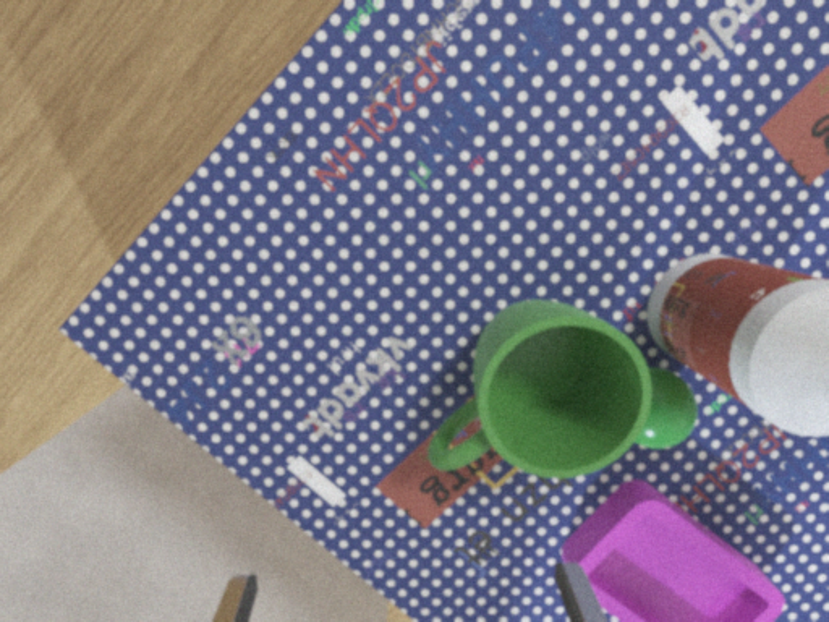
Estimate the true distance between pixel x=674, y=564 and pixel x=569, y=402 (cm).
13.0cm.
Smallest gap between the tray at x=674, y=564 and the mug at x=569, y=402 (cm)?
6.4cm.
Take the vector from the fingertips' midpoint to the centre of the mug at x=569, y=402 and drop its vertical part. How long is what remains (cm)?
7.1cm.
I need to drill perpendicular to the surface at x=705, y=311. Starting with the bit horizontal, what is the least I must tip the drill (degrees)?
0°.
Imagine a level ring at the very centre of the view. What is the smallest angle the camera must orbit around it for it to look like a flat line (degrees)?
77°.
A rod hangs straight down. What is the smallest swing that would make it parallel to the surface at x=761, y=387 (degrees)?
34°.
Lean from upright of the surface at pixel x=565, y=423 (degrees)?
7°.
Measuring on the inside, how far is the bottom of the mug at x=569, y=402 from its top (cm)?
6.2cm.
